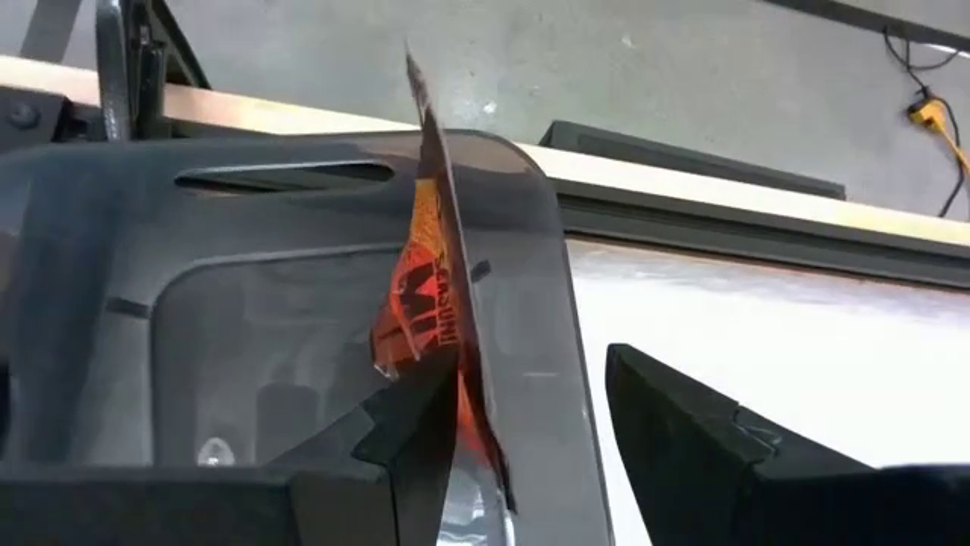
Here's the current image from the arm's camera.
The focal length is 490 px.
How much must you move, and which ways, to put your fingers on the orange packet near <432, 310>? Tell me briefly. Move 2.5 cm left, 0.3 cm up and 2.2 cm forward.
